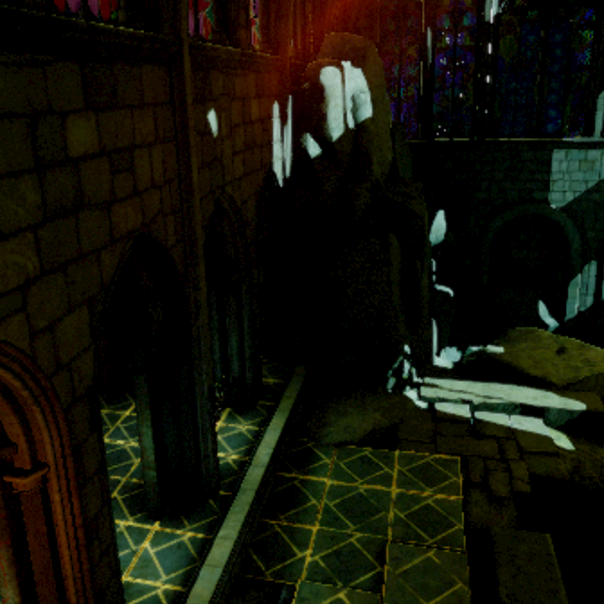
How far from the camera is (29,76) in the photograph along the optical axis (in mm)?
4624

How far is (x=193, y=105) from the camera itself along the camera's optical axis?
7.99 meters

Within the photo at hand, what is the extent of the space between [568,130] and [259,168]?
48.6m

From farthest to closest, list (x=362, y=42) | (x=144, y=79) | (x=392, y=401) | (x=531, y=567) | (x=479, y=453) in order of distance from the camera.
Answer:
(x=362, y=42) → (x=392, y=401) → (x=479, y=453) → (x=531, y=567) → (x=144, y=79)

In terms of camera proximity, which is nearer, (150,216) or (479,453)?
(150,216)

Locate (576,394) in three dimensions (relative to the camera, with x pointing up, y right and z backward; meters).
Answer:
(-1.92, 5.91, -12.96)

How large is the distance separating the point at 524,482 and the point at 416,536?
240 cm

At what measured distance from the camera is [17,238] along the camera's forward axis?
4.68 meters

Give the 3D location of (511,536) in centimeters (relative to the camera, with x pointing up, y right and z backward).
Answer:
(-336, 303, -891)

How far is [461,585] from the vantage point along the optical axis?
8.30 meters

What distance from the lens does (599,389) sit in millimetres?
13386

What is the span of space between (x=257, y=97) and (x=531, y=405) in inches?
336

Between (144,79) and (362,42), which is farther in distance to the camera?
(362,42)

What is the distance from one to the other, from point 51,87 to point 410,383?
414 inches

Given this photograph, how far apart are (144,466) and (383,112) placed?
1021cm

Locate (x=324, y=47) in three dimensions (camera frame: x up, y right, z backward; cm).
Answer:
(650, 56, -1406)

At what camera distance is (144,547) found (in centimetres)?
871

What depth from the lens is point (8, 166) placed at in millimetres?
4484

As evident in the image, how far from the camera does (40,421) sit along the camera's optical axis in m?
5.35

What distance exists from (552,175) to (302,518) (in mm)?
18930

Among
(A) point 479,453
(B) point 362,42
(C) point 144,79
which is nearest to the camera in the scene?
(C) point 144,79

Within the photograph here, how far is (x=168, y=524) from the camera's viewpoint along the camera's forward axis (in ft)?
30.0
